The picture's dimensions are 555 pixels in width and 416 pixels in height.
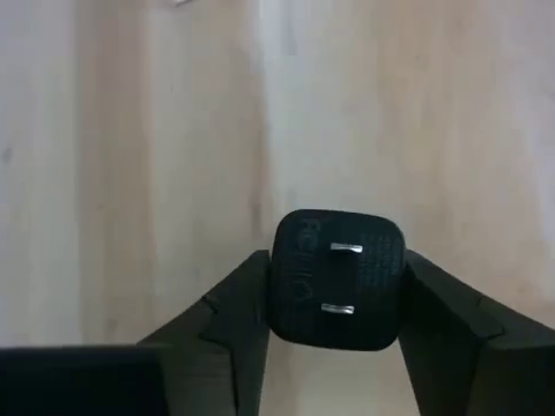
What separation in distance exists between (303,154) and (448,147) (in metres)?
0.05

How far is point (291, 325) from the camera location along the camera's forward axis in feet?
0.29

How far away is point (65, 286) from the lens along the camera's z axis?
13.1cm

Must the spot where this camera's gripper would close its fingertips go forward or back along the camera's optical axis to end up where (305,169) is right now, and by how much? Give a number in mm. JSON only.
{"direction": "forward", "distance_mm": 24}

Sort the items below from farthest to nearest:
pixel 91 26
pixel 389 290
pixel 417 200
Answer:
1. pixel 91 26
2. pixel 417 200
3. pixel 389 290

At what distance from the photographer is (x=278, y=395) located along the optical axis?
0.12 meters

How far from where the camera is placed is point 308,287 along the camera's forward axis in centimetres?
8.9

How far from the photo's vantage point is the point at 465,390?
6.7 centimetres

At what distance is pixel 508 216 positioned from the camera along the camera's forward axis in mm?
122

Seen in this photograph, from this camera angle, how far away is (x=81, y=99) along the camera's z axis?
144mm

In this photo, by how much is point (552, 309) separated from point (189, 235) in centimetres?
12.3

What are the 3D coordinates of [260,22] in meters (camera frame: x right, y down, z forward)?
(-0.006, -0.071, 0.143)

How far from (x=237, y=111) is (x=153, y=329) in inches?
3.17

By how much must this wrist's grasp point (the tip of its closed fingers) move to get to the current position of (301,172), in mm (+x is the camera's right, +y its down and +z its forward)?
(-9, -30, 24)

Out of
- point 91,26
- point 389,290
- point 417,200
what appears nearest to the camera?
point 389,290

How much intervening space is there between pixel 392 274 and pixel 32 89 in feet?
0.48

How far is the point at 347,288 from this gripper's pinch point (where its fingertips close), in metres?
0.02

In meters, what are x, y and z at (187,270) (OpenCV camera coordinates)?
(-0.030, 0.021, 0.129)

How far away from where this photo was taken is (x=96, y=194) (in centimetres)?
13.6

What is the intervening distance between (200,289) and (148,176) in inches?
1.74

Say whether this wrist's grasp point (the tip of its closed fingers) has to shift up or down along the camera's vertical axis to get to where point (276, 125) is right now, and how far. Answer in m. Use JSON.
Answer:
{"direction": "up", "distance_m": 0.047}

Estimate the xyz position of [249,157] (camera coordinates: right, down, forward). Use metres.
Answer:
(-0.010, -0.018, 0.134)

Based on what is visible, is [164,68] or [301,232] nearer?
[301,232]

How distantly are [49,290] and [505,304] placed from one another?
153 millimetres

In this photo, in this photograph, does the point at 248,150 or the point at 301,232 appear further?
the point at 248,150

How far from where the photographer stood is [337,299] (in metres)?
0.09
